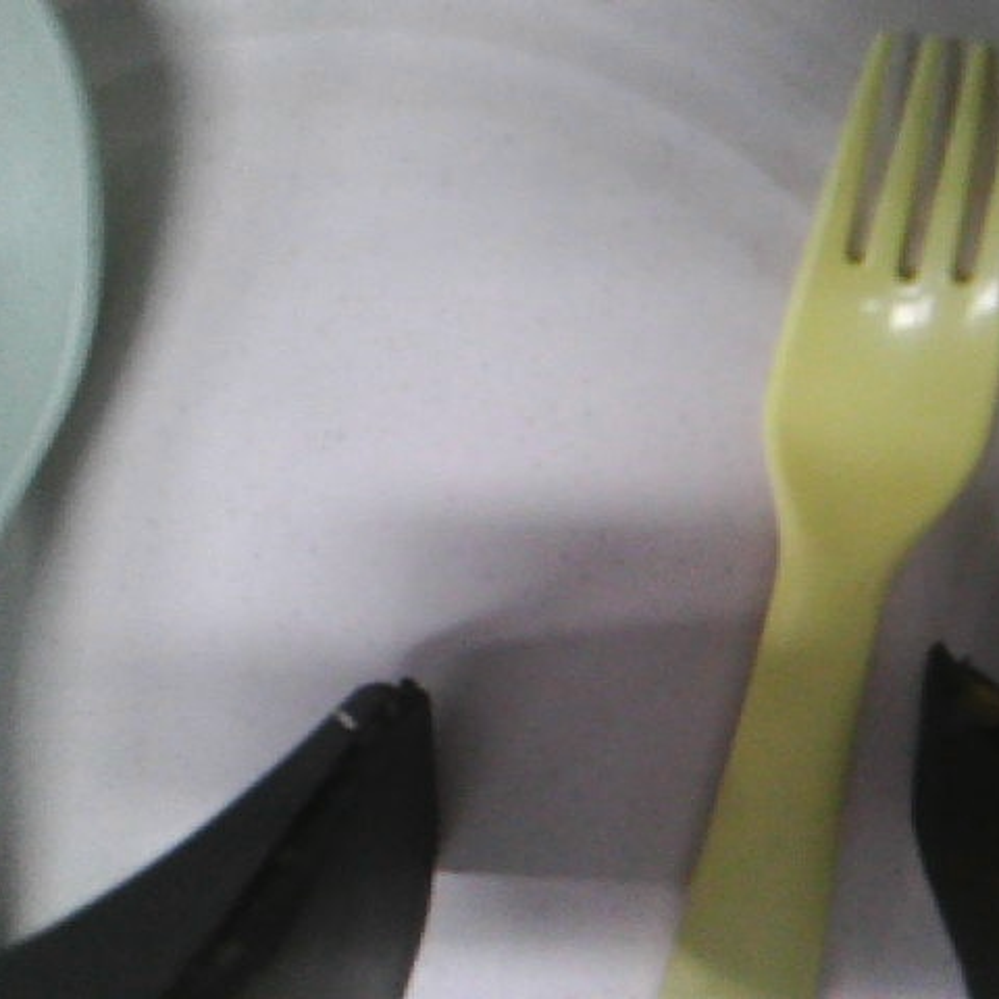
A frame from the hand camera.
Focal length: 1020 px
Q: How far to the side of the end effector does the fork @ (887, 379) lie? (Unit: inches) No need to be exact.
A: Maybe 1 inch to the right.
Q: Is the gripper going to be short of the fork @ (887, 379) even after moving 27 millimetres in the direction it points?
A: no
